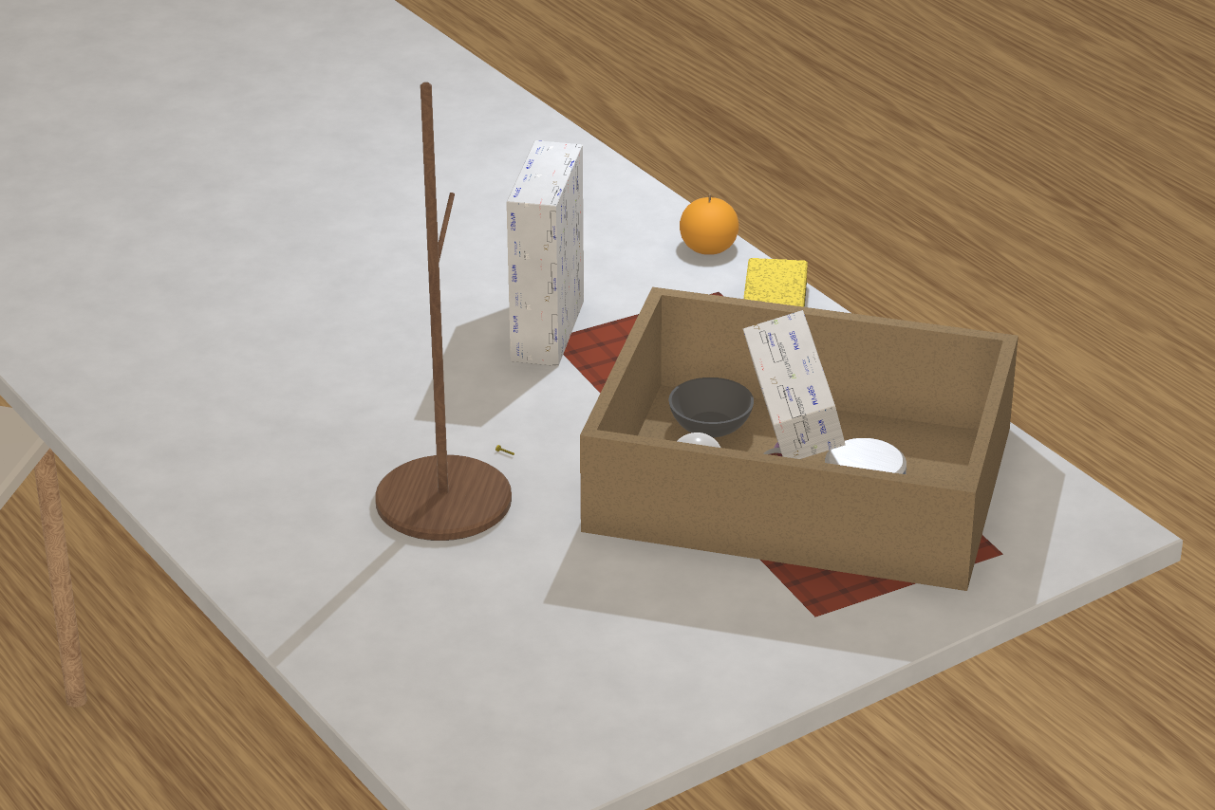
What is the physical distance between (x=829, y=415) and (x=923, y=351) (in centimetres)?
20.1

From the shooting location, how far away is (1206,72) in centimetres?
549.6

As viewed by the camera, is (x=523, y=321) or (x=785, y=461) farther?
(x=523, y=321)

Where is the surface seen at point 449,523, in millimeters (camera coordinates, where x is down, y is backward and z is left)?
(121, -2906, 162)

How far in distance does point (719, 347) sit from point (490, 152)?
633mm

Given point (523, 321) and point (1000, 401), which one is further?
point (523, 321)

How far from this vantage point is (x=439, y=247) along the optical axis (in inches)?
111.10

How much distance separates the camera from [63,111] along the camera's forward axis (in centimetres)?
370.3

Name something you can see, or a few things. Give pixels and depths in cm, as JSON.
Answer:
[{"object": "box", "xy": [546, 252], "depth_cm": 310.2}]

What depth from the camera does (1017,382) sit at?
457.3 cm

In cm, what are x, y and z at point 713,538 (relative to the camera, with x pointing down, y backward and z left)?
(13.5, -287.6, -10.7)

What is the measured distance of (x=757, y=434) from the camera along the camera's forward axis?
3059 millimetres

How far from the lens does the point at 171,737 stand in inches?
151.19

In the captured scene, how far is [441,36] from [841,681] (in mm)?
1474

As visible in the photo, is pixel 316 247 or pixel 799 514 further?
pixel 316 247

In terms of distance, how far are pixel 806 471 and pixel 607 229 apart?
2.375ft

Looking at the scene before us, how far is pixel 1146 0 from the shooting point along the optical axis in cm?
576.8

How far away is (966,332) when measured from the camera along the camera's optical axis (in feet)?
9.881
